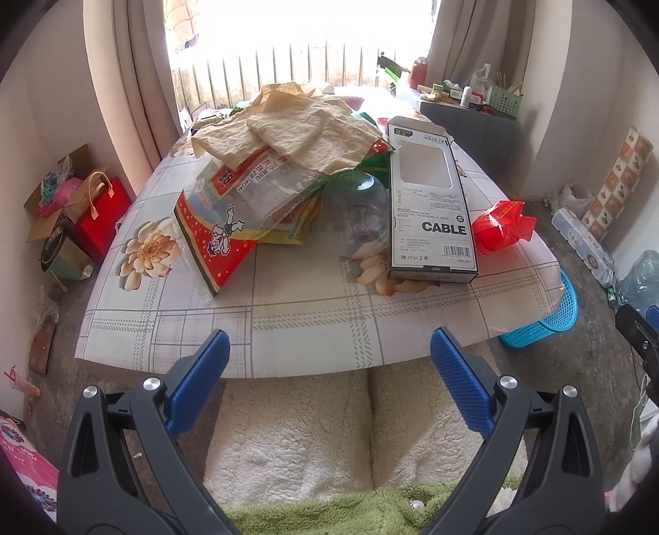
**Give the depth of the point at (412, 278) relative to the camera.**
21.0 cm.

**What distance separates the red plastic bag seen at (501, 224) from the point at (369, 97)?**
73.3 cm.

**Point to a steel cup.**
I'd need a view that shows the steel cup, and this one doesn't.

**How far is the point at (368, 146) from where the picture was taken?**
21.8 cm.

